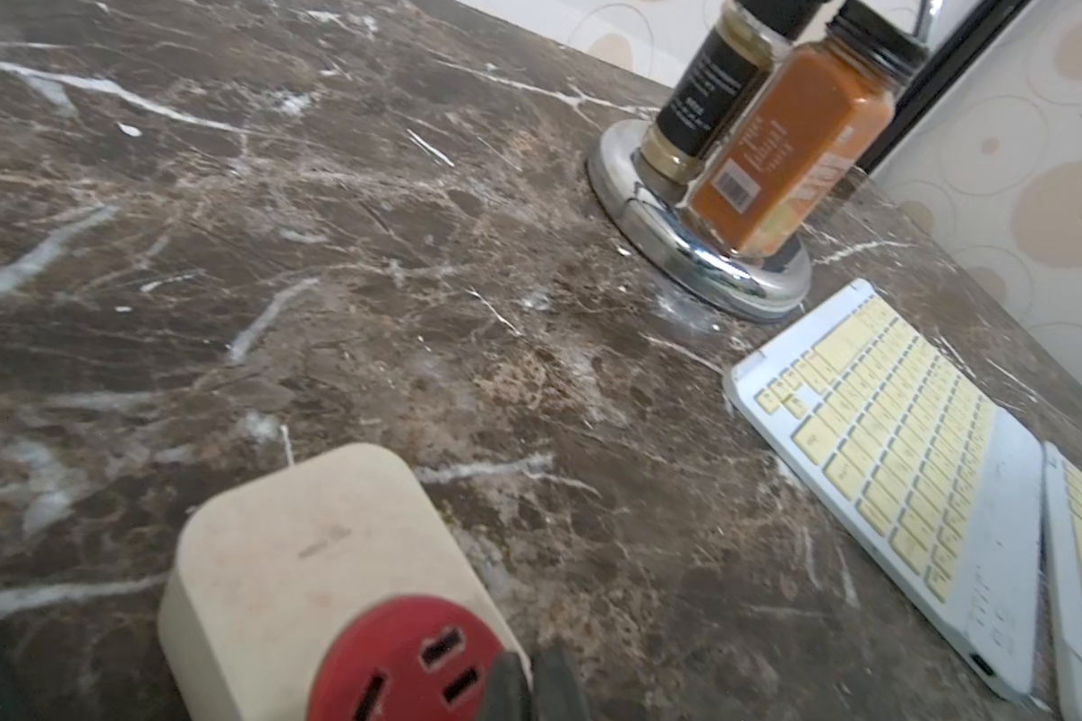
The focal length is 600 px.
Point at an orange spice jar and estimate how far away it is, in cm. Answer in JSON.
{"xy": [815, 121], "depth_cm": 25.9}
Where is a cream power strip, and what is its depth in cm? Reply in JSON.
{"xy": [326, 538], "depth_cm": 10.7}
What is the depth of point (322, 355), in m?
0.172
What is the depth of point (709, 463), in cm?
22.4
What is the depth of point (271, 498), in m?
0.108
